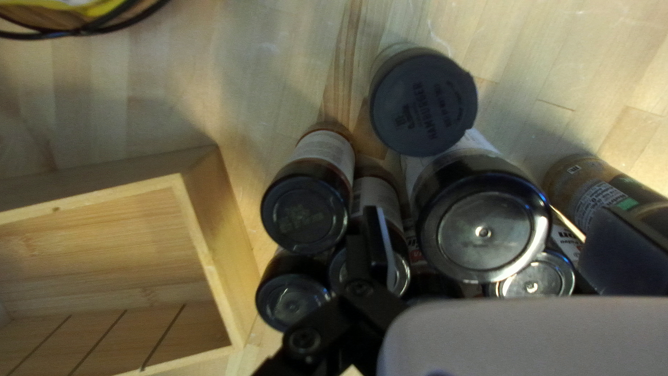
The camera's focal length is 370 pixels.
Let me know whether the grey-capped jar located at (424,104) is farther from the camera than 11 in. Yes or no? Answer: No.
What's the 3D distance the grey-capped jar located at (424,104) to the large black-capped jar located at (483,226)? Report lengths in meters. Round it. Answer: 0.05 m.
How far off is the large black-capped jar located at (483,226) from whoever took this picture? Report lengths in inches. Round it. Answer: 6 in.
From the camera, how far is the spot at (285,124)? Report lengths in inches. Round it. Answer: 11 in.
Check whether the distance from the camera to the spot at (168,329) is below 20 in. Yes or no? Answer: Yes.
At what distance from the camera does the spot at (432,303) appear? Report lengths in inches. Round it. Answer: 3 in.
